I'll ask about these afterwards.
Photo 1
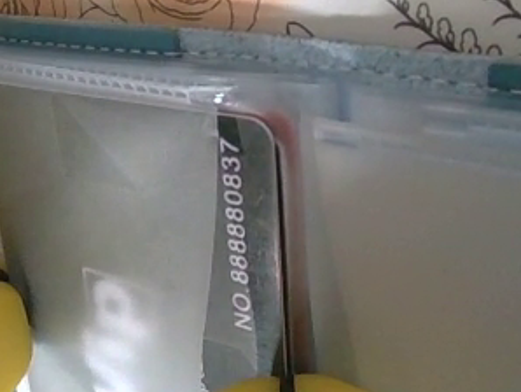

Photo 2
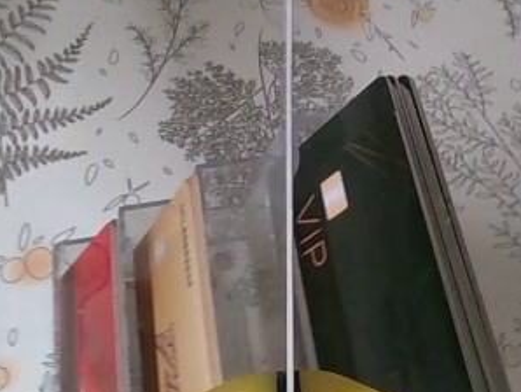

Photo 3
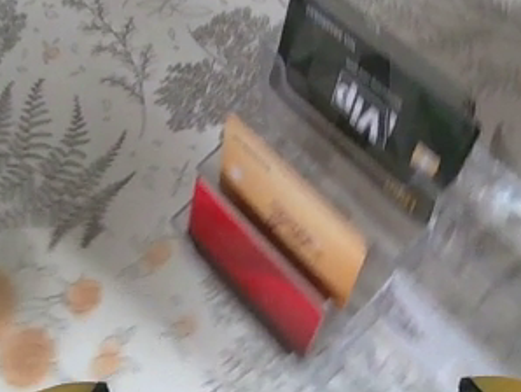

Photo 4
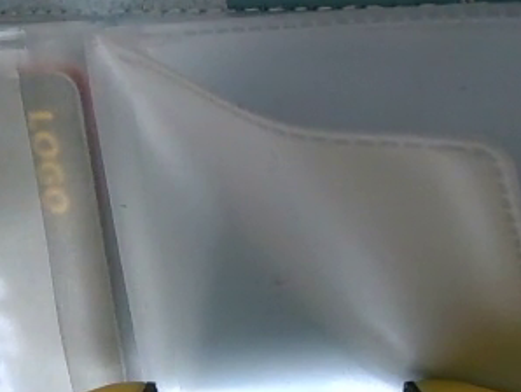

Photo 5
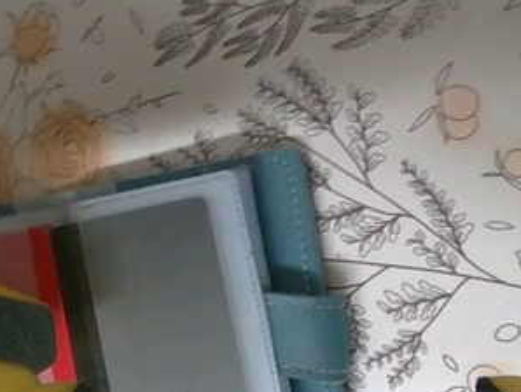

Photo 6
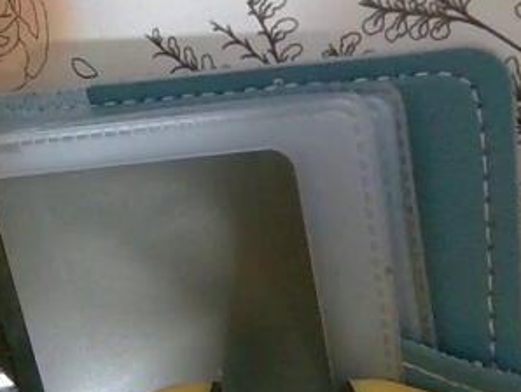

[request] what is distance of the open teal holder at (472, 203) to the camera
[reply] ~8.2 cm
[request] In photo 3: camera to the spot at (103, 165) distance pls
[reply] ~38.5 cm
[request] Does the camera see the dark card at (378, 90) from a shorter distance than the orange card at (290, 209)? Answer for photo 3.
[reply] Yes
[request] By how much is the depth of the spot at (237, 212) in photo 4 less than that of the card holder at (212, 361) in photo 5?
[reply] 10.1 cm
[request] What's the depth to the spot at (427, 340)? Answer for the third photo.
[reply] ~27.5 cm
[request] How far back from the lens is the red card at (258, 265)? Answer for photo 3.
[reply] ~30.1 cm
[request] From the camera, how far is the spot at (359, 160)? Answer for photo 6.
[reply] ~8.0 cm
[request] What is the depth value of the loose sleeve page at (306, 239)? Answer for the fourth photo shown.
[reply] ~8.3 cm
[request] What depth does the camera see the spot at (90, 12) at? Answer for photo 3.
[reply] ~43.3 cm
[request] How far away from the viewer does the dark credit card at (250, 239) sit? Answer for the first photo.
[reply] ~8.4 cm
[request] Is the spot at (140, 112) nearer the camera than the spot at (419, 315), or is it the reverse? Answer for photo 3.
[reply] The spot at (419, 315)
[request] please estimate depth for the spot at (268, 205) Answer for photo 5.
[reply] ~18.4 cm
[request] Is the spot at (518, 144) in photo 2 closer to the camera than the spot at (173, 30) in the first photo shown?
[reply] No
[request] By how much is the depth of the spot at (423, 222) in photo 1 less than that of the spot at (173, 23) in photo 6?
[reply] 2.3 cm
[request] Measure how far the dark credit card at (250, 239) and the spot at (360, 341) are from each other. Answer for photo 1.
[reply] ~1.8 cm
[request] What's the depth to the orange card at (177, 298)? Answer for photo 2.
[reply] ~20.1 cm
